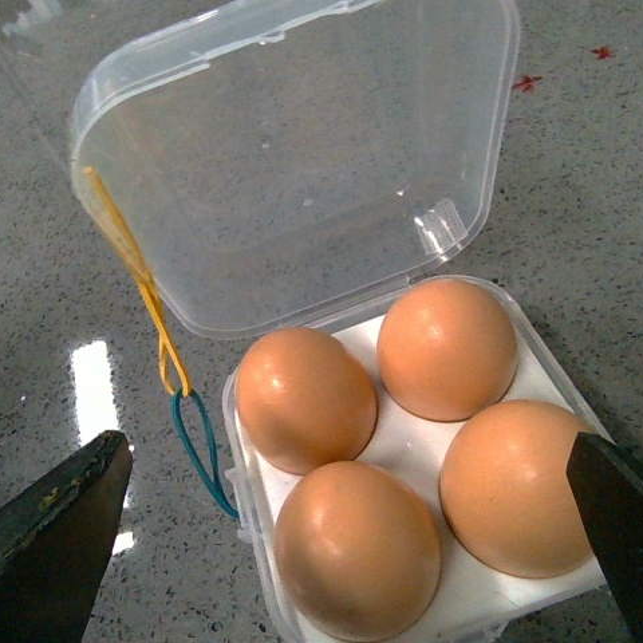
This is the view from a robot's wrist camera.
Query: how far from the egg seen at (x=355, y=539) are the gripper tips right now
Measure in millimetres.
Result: 33 millimetres.
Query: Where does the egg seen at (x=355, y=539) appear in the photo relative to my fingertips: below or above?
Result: Below.
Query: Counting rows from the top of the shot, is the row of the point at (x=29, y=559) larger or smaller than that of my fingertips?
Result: Larger.
